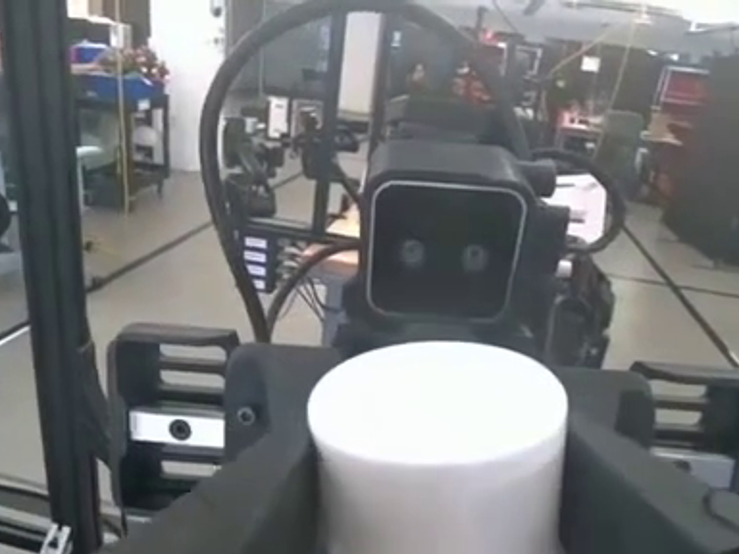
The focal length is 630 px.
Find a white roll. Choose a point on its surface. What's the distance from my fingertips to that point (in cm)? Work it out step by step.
Where the fingertips would meet: at (434, 452), depth ≈ 10.9 cm
White roll: at (437, 414), depth ≈ 9.3 cm
Forward = object depth - fingertip depth = 9.3 - 10.9 = -1.6 cm
Right of the fingertips ≈ -0.1 cm
Down from the fingertips ≈ -0.8 cm
Distance = sqrt(forward^2 + right^2 + down^2) = sqrt((-1.6)^2 + (-0.1)^2 + (-0.8)^2) = 1.8 cm
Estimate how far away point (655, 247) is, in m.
5.567
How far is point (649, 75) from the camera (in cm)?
493.3
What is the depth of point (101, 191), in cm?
481.6
